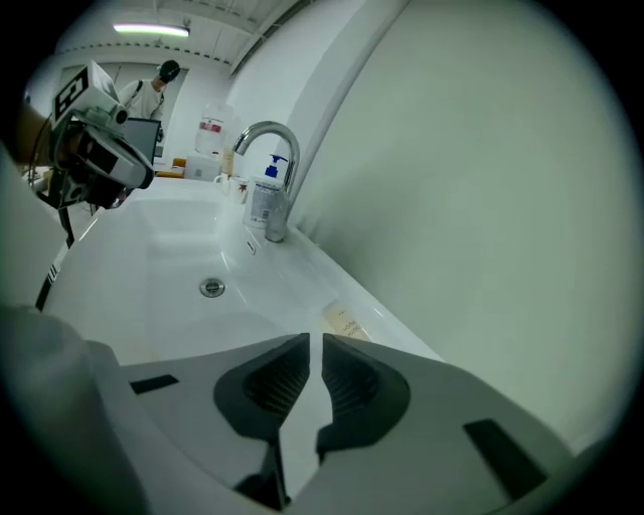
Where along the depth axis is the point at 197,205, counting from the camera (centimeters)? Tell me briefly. The estimated depth of the point at 197,205 from the camera is 43.9 centimeters.
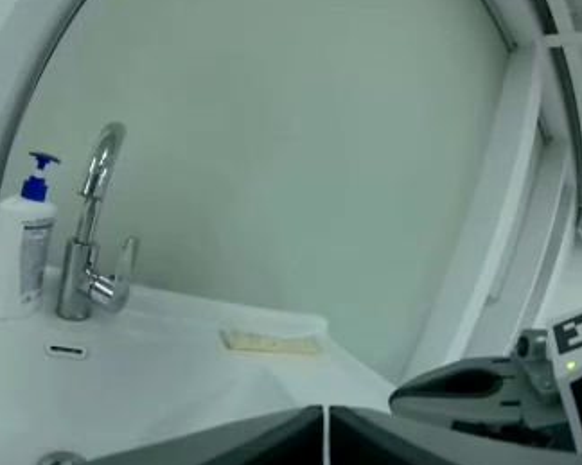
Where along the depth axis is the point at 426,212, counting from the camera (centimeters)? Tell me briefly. The estimated depth of the point at 426,212 from the camera is 99.6 centimeters.
